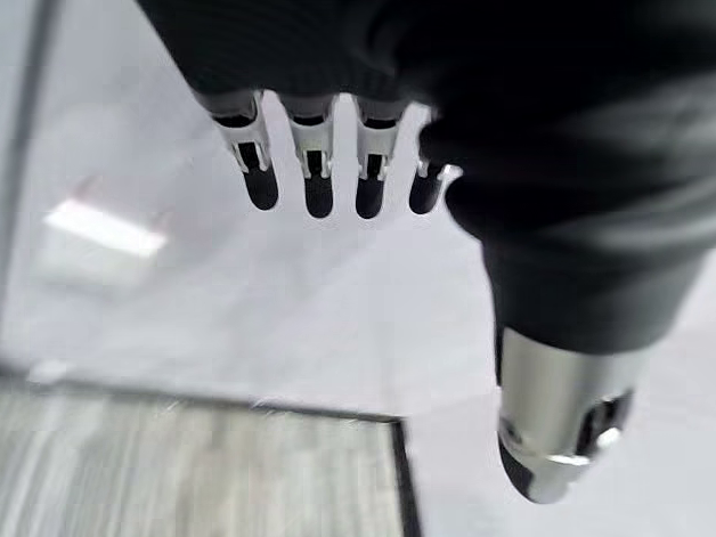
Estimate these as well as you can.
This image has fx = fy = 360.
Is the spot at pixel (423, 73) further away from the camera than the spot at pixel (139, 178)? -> No.
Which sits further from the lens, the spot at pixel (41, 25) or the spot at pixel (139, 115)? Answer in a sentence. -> In terms of distance to the camera, between the spot at pixel (139, 115) and the spot at pixel (41, 25) the larger belongs to the spot at pixel (139, 115).
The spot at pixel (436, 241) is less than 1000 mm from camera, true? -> Yes.
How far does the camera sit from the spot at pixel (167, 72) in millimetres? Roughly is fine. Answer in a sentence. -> As far as I can tell, the spot at pixel (167, 72) is 236 mm from the camera.
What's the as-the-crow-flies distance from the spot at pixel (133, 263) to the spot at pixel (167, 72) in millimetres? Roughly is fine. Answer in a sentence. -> The real-world distance between the spot at pixel (133, 263) and the spot at pixel (167, 72) is approximately 213 mm.
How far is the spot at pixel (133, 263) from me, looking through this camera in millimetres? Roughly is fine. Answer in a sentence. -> The spot at pixel (133, 263) has a depth from the camera of 375 mm.
